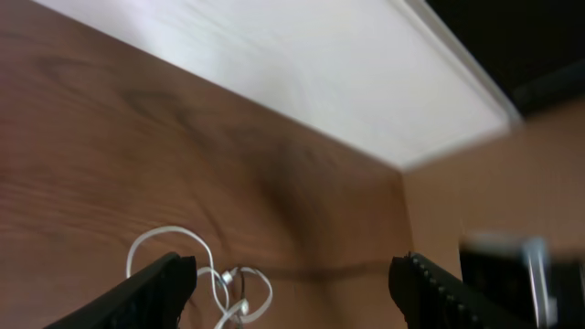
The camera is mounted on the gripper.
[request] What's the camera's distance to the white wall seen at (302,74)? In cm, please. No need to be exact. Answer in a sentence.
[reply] Seen from the camera, the white wall seen at (302,74) lies at a depth of 61 centimeters.
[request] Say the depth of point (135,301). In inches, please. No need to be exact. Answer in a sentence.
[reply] Along the camera's viewing axis, point (135,301) is 3 inches out.
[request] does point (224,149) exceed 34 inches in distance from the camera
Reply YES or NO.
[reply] NO
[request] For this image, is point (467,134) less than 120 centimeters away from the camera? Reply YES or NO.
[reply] YES
